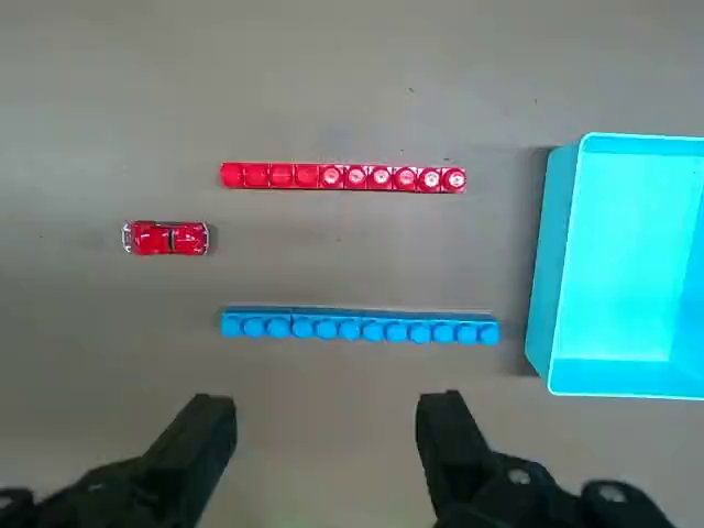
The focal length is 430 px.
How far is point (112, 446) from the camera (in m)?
0.650
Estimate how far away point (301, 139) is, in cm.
57.2
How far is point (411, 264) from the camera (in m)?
0.606
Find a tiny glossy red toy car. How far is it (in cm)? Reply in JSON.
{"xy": [145, 237], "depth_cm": 55.5}
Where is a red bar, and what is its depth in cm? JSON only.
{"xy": [429, 180], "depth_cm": 54.4}
